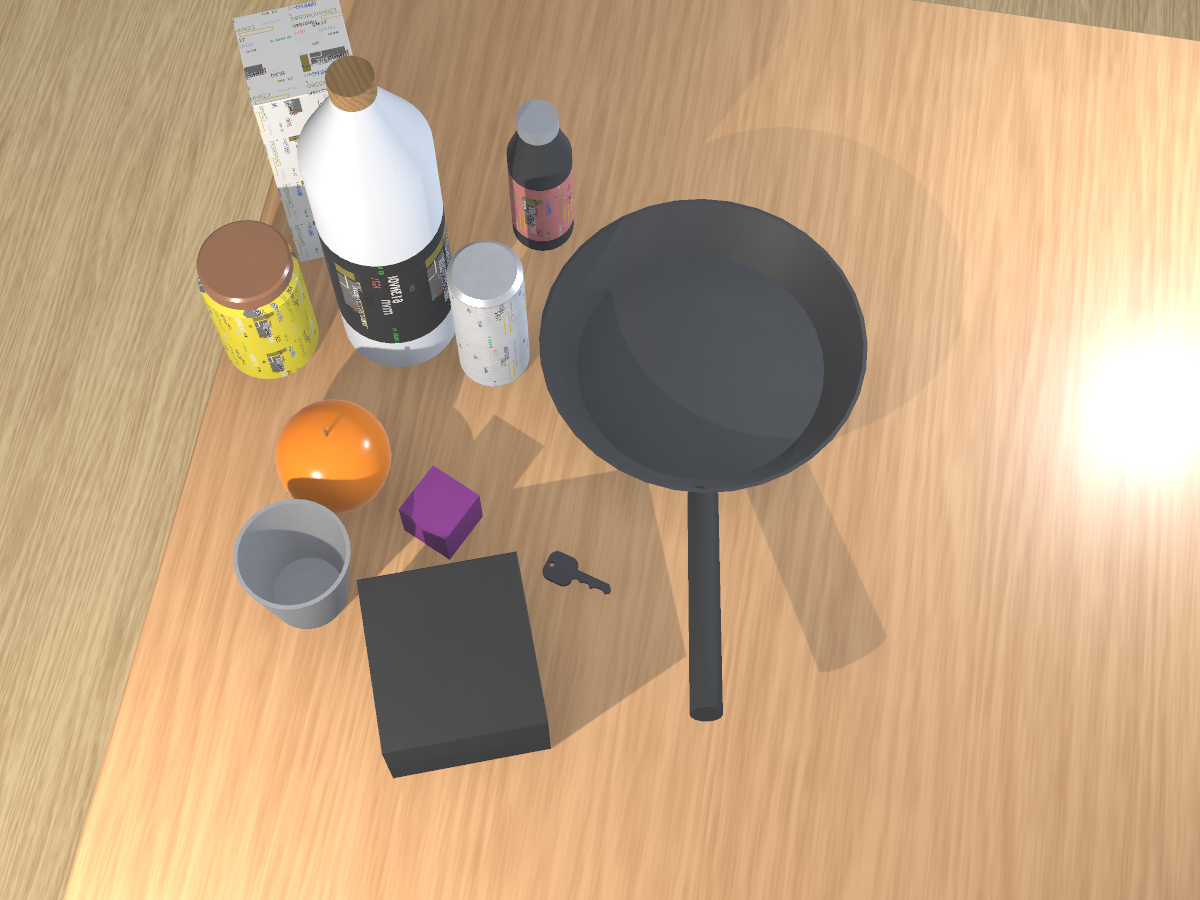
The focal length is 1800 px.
Need depth of the box seen at (453, 665) from the camera. Reply in plain English.
Answer: The box seen at (453, 665) sits about 1.19m away.
What is the distance between the camera and the can seen at (489, 312)? Reply in plain English.
Answer: Estimated at 1.24m.
Is the bottle seen at (379, 216) at less than 2m from the camera?
Answer: yes
From the camera, how far is point (431, 300)? Reply in plain English.
Answer: I'd say 1.29m.
Point (320, 250) and point (166, 338): how much farther off is the second one? Reply in plain English.
Answer: Looks like 0.67m.
What distance is there between point (615, 374) and the bottle seen at (379, 216)? Reply in plain English.
Answer: My estimate is 0.26m.
